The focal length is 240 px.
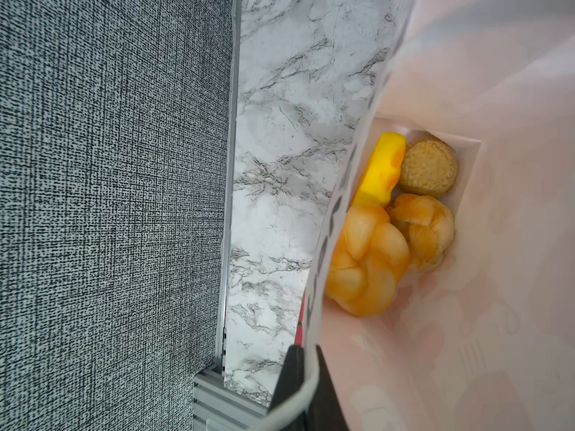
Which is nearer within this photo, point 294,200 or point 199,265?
point 294,200

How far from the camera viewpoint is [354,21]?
324 mm

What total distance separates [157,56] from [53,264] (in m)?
0.29

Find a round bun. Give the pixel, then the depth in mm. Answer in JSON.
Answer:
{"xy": [429, 167], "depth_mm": 208}

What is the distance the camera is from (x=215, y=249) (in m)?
0.48

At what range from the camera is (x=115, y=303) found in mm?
334

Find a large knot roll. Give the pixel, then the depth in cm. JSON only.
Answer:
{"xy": [364, 261], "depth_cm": 18.4}

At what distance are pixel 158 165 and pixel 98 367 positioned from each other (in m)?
0.27

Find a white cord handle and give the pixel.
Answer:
(298,399)

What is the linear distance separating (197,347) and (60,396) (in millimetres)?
194

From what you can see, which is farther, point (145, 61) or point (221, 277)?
point (221, 277)

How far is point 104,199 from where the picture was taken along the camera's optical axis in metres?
0.32

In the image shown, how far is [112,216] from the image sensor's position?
1.069 ft

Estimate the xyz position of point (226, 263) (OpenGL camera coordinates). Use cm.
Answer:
(-11.0, -8.3, -44.7)

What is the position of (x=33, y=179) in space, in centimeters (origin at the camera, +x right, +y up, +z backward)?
(-26.0, 3.5, -26.2)

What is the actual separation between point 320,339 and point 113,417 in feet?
1.20

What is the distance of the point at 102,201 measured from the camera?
0.32m

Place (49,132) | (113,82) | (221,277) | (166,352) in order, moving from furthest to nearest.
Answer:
(221,277) → (166,352) → (113,82) → (49,132)

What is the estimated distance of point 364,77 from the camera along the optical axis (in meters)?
0.32

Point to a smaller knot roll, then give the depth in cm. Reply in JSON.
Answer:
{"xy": [422, 230], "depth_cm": 19.2}

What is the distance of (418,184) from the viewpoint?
0.21 metres
